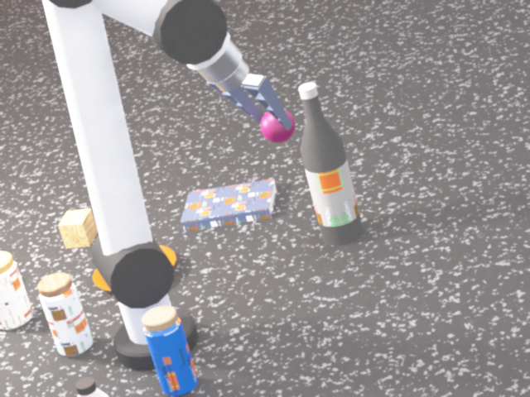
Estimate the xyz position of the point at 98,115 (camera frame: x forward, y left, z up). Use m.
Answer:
(2.495, 0.258, 0.129)

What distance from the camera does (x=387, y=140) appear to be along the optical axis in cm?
321.8

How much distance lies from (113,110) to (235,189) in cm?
66.2

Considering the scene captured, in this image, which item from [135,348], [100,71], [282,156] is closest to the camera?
[100,71]

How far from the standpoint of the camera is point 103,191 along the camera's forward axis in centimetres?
255.5

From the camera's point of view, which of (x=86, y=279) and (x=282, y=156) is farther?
(x=282, y=156)

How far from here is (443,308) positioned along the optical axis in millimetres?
2635

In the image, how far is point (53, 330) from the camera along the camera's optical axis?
108.35 inches

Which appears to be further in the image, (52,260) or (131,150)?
(52,260)

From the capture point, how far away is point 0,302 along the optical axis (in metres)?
2.869

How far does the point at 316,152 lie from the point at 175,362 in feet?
1.586

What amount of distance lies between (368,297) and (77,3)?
71.9 cm

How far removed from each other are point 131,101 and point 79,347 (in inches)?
41.24

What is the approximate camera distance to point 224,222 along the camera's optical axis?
10.033ft

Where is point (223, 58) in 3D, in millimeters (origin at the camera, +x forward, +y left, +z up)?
(2517, 65, 219)

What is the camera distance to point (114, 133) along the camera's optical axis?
251.8 cm

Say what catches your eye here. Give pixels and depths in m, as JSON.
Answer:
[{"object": "bottle", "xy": [328, 174], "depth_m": 2.827}, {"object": "ball", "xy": [276, 128], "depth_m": 2.632}]

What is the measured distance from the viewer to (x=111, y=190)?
2.552m
